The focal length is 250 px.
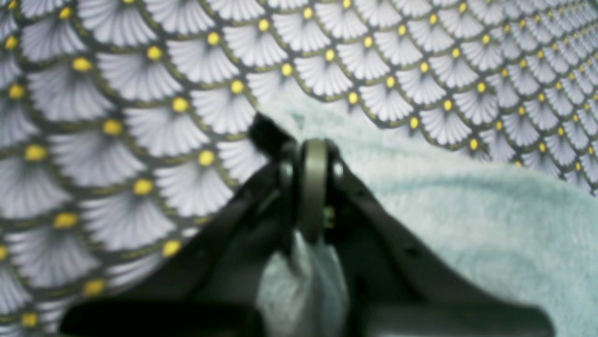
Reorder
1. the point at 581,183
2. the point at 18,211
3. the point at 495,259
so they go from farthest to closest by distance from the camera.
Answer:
1. the point at 581,183
2. the point at 495,259
3. the point at 18,211

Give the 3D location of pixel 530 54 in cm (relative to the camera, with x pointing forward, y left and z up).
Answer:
(18.0, -16.3, 8.4)

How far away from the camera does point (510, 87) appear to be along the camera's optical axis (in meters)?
0.167

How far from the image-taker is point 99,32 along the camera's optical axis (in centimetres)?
11.0

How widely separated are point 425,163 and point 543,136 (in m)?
0.107

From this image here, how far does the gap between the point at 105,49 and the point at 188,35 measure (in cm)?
3.6

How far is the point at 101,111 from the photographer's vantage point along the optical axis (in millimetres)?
105

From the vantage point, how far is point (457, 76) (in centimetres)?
15.8

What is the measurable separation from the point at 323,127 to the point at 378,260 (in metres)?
0.070

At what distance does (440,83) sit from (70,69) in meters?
0.188

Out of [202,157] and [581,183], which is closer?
[202,157]

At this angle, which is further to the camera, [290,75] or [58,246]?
[290,75]

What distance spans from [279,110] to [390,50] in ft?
0.269

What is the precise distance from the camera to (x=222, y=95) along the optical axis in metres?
0.119

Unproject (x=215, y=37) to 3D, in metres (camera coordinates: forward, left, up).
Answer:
(0.124, 0.043, 0.066)

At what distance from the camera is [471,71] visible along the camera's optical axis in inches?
6.37

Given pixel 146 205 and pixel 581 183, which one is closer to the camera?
pixel 146 205

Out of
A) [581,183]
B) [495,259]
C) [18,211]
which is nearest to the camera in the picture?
[18,211]

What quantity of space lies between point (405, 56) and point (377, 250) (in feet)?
0.428

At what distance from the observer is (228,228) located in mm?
71

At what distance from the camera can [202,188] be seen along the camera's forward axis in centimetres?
10.9

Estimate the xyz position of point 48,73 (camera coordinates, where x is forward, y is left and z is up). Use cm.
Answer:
(10.2, 10.5, 4.0)

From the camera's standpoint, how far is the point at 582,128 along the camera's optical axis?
0.177 meters
